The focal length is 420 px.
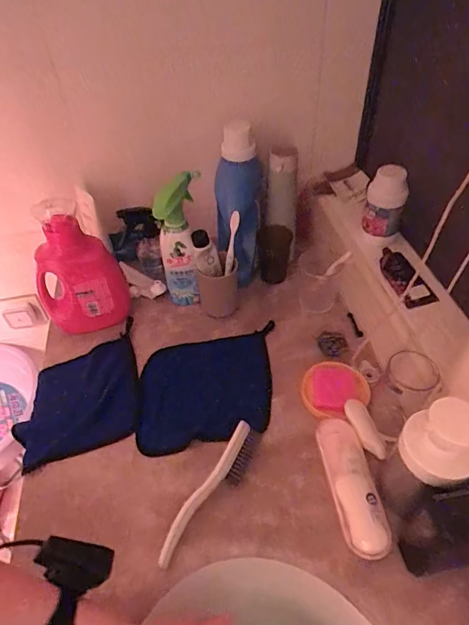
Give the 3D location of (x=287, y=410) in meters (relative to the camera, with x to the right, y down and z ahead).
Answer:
(0.078, 0.146, 0.629)

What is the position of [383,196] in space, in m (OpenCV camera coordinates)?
(0.236, -0.184, 0.671)

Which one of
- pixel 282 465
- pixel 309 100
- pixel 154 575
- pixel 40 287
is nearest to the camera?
pixel 154 575

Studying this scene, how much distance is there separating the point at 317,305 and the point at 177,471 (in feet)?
1.256

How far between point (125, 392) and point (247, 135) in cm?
47.0

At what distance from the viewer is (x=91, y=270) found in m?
0.693

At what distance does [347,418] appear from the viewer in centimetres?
61.7

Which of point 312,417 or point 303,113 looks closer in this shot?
point 312,417

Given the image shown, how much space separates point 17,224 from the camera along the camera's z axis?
887 mm

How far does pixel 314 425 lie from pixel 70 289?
17.66 inches

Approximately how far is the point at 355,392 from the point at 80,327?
484mm

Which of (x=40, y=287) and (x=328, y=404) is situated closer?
(x=328, y=404)

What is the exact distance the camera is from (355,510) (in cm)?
50.6

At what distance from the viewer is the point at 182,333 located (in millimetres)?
761

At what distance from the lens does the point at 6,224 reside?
0.892m

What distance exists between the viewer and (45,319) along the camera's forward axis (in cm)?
103.6

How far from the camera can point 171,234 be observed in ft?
2.316

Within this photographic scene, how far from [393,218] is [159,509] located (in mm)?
561

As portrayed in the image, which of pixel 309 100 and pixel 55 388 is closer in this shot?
pixel 55 388

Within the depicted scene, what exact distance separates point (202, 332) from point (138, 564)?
370 mm

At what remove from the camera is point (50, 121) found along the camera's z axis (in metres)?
0.728

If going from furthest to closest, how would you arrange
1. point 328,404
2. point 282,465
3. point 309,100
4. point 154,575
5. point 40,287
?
point 309,100 > point 40,287 > point 328,404 > point 282,465 > point 154,575

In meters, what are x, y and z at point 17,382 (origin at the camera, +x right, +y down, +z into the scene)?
(-0.570, 0.184, 1.111)
